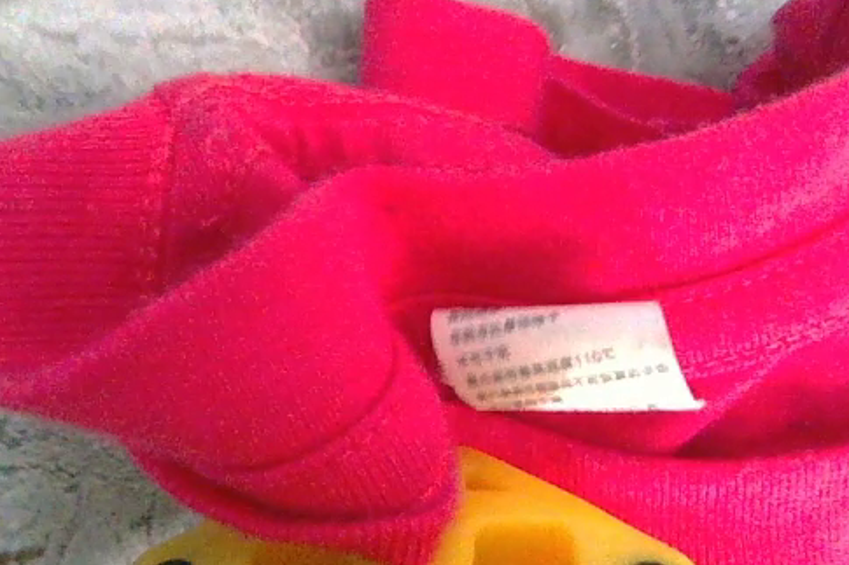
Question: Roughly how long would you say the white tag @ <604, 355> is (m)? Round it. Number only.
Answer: 0.03

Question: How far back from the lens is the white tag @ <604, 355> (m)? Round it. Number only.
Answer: 0.08

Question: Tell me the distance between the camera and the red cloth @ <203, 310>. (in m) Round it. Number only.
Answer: 0.06

